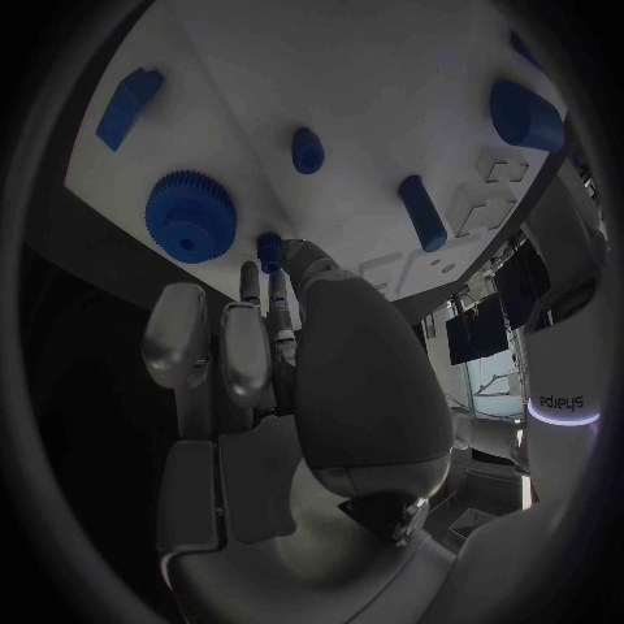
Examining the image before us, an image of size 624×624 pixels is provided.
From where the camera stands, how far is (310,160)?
0.200ft

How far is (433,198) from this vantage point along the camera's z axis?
0.367 feet

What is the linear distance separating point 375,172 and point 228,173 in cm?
8.4

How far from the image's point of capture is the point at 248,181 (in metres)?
0.09

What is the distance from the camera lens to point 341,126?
0.200 ft

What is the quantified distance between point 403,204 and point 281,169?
0.284ft

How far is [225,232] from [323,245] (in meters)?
0.08

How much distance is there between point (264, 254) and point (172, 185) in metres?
0.07

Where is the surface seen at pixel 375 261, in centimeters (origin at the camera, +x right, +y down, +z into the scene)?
(7.6, -4.5, 18.7)

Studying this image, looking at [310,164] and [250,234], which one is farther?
[250,234]

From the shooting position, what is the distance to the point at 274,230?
128 millimetres

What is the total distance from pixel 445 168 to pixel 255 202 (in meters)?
0.13

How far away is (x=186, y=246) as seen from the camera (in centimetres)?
9.4

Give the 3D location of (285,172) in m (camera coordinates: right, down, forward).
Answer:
(-0.011, -0.057, 0.077)

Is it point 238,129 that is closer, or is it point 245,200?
point 238,129

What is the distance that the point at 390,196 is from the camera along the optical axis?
99 mm

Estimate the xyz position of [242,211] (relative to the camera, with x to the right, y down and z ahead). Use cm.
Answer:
(-4.5, -5.5, 10.6)

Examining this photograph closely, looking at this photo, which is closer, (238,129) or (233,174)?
(238,129)

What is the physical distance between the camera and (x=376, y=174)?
85mm

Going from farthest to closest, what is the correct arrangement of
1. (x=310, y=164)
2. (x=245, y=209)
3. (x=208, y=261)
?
(x=208, y=261) > (x=245, y=209) > (x=310, y=164)

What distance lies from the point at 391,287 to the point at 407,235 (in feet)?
0.36

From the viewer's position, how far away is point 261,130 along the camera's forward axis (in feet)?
0.19

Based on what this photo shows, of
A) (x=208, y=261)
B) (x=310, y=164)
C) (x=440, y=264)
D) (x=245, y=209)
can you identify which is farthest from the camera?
(x=440, y=264)
